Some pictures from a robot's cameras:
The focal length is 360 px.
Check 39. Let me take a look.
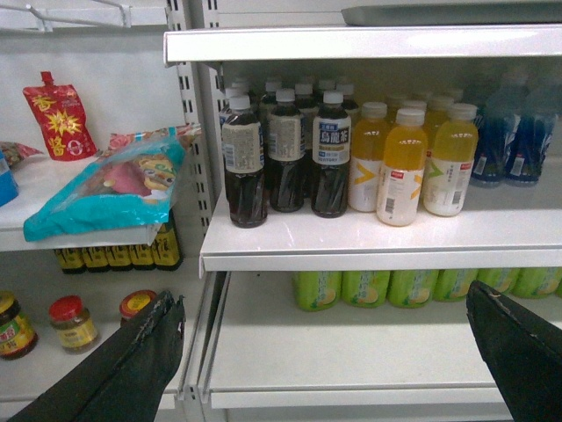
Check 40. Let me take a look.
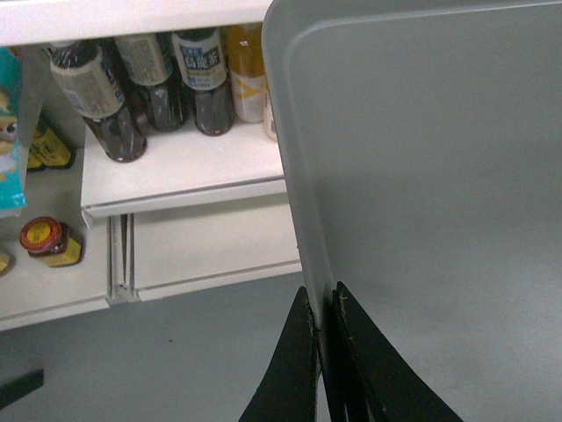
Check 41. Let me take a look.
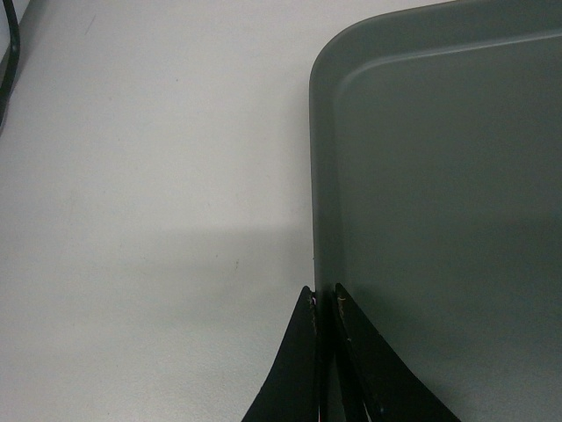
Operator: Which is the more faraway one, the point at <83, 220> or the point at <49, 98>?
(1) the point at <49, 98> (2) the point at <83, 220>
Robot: 1
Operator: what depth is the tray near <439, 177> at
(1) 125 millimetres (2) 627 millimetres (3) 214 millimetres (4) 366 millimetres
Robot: 1
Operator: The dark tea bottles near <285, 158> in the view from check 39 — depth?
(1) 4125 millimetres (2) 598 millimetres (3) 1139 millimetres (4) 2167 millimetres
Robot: 2
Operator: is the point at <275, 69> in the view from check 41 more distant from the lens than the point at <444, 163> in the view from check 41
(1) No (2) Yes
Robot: 2
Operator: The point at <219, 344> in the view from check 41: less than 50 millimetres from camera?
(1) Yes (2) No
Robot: 2
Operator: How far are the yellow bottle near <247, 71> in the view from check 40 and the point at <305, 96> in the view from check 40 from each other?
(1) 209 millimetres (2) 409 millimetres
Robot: 2
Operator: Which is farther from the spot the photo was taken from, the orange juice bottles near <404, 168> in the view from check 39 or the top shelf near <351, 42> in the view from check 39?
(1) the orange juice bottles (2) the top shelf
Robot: 1
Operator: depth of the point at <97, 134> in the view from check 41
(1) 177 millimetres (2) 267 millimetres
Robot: 1
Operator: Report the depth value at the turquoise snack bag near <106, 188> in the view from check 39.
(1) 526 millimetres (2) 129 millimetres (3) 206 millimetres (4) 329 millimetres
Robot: 1
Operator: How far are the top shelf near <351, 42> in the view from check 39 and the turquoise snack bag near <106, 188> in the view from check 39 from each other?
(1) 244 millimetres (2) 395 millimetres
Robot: 2
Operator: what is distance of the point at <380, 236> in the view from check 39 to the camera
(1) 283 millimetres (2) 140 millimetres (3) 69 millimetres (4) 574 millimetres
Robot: 4
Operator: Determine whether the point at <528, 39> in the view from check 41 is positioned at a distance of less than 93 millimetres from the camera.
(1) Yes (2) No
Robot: 2
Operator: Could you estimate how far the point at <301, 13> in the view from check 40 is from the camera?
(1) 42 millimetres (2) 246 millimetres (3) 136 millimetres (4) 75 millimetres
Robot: 3
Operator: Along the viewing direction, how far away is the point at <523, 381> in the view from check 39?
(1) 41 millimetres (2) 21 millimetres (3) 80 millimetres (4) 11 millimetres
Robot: 3
